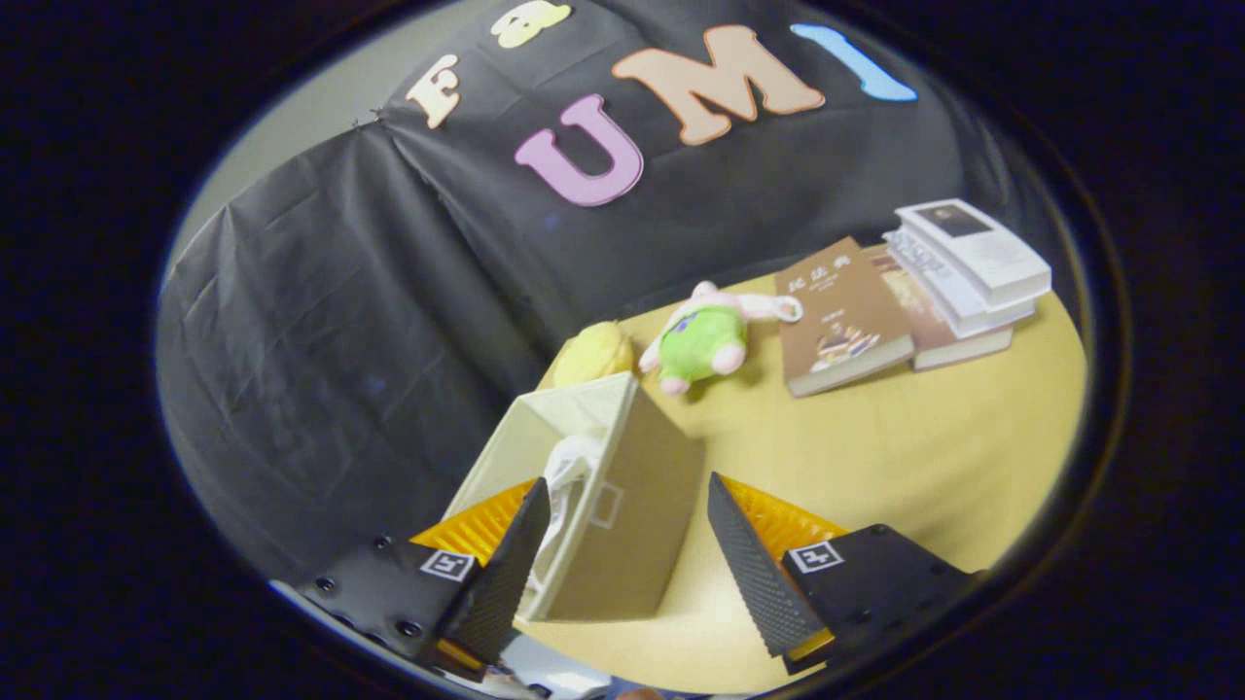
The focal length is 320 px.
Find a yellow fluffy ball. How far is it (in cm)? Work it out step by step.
Position in the image: (598, 356)
Edge pixels: (557, 361), (630, 342)
Size in pixels = sqrt((630 - 557)^2 + (361 - 342)^2) = 75 px
True size ≈ 13.8 cm
Distance from the camera = focal length * true size / size in pixels = 320 * 13.8 / 75 = 58.9 cm
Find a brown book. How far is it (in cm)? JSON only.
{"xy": [849, 338], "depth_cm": 30.2}
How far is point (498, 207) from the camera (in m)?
0.778
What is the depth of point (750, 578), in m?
0.075
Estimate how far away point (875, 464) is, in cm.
23.7
